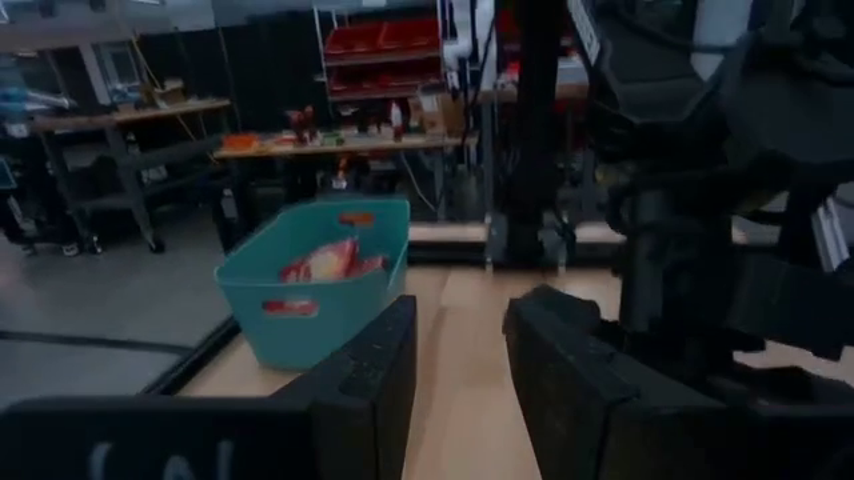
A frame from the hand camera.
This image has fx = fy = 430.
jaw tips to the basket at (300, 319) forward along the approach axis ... 11.3 inches
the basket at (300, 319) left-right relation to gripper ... Left
